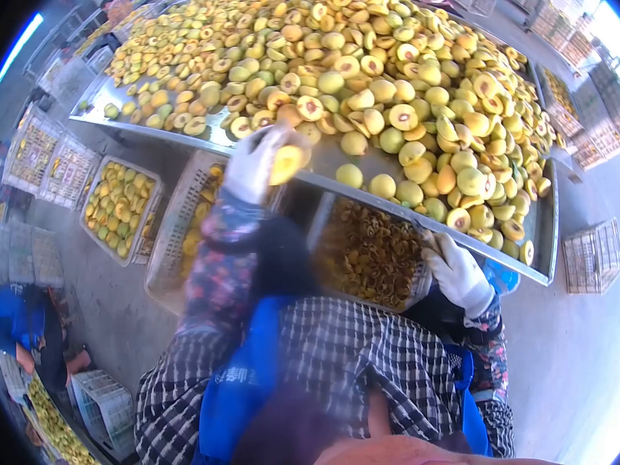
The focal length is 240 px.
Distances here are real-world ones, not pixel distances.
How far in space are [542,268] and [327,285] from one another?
0.608 metres

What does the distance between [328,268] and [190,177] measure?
561 millimetres

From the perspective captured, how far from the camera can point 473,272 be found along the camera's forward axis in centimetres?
28.2

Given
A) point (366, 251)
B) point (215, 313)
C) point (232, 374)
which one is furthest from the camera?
point (366, 251)

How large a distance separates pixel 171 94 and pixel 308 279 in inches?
30.89

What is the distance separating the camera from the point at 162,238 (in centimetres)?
71.0

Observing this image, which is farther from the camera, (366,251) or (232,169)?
(366,251)

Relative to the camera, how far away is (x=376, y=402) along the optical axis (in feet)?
0.600

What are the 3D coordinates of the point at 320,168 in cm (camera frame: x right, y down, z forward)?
(2.2, -15.0, 54.3)

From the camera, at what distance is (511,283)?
53.4 cm

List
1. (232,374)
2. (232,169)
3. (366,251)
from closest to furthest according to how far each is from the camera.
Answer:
(232,374) → (232,169) → (366,251)

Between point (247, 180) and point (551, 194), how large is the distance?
0.802 metres

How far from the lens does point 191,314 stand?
0.306 meters

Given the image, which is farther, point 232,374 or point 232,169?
point 232,169

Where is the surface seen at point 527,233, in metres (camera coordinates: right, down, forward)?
(0.610, -0.001, 0.463)

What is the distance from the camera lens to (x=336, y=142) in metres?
0.525

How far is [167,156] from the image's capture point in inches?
45.91

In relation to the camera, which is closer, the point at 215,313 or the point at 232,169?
the point at 232,169

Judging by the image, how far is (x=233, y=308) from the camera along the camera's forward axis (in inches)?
12.96

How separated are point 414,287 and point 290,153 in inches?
21.36

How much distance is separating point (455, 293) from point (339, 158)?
37.6 centimetres

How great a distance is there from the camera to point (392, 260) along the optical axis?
70.3 centimetres

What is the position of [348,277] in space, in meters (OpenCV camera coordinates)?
(0.110, 0.129, 0.667)
